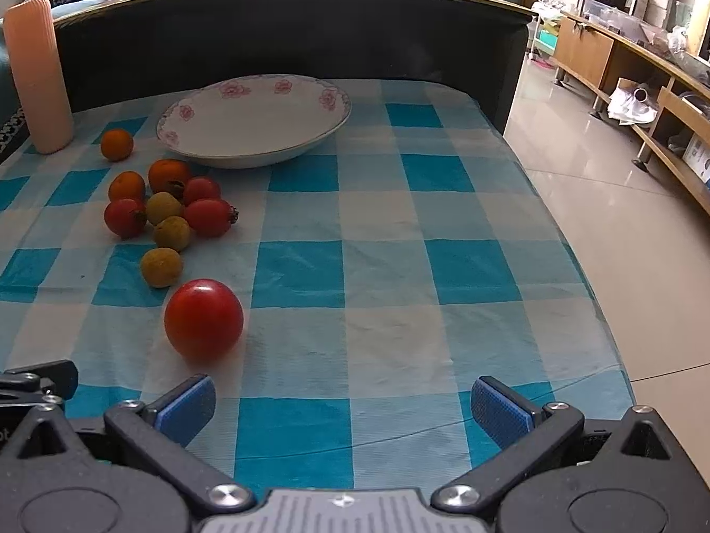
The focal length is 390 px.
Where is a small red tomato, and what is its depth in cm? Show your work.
Location: (209, 217)
Endpoints: (194, 231), (225, 200)
Apparent size = √((225 - 194)² + (231 - 200)²) = 44 px
Actual size ≈ 2.9 cm
Distance = focal length · actual size / apparent size = 390 · 2.9 / 44 = 25.7 cm
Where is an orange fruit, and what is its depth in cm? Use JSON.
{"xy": [116, 143], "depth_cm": 31.5}
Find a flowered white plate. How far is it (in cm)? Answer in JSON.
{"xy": [248, 122], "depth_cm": 35.6}
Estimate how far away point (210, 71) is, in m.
0.404
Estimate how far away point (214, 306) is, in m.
0.180
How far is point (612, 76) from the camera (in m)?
1.126
